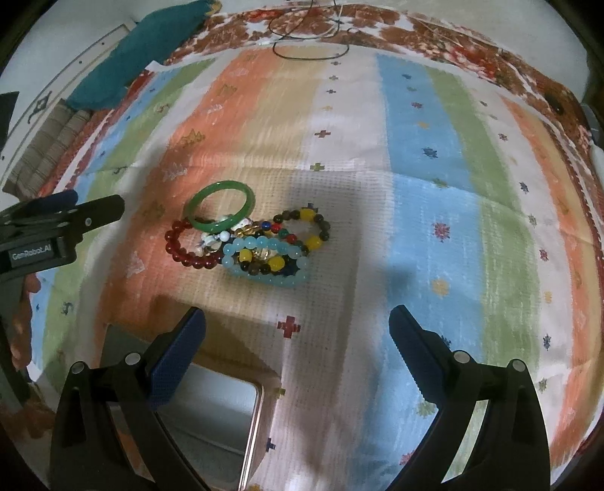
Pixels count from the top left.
**Find the distance between pixel (379, 180) and the camera. (Unit: inches) No need to be exact. Just the number.**
9

**Find the distance between the open metal tin at (211, 415) and the camera. (Unit: inches) No need to be exact. Just the number.**
4

**Find the distance between pixel (285, 220) and the camera. (Unit: inches) No need to be exact. Just the number.**
9

